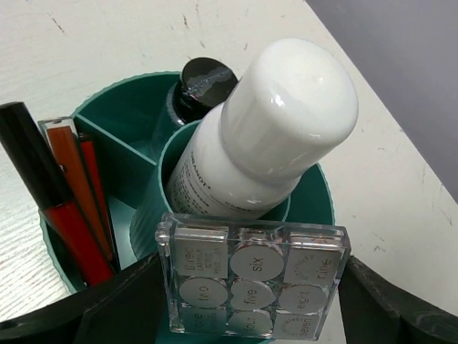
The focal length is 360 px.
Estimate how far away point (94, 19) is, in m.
0.28
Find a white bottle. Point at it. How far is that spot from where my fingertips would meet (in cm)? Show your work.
Where the fingertips would meet: pixel (251, 262), depth ≈ 14.9 cm
White bottle: pixel (290, 109), depth ≈ 9.4 cm
Ahead = object depth - fingertip depth = 9.4 - 14.9 = -5.5 cm
Right of the fingertips ≈ 1.2 cm
Down from the fingertips ≈ -4.6 cm
Distance = √(ahead² + right² + down²) = √((-5.5)² + 1.2² + (-4.6)²) = 7.3 cm
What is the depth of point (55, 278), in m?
0.22
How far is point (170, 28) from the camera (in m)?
0.32
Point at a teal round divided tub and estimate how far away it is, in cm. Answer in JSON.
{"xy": [118, 116], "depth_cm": 19.2}
